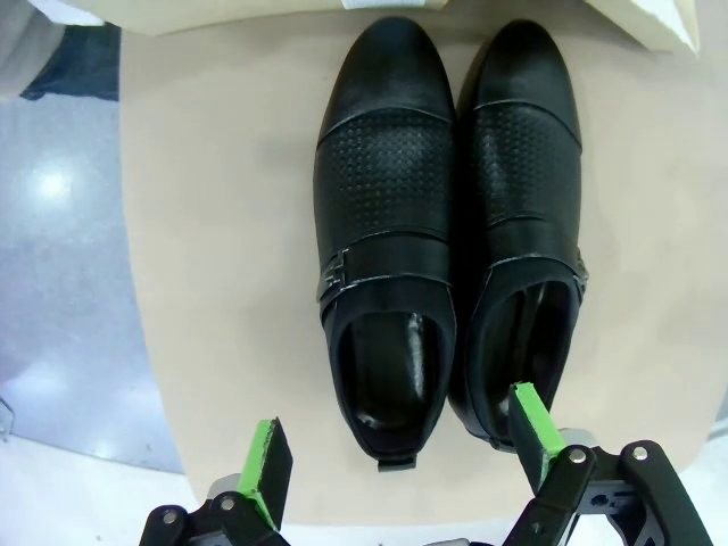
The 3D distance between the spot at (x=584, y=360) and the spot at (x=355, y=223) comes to 24.1 cm.
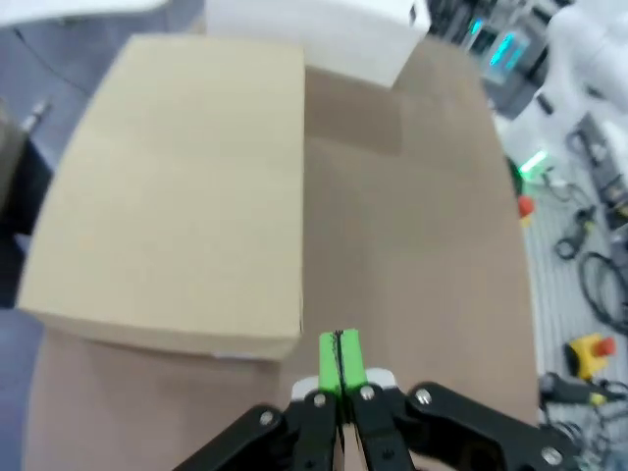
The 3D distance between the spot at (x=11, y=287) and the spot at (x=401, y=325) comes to 69.2 cm.
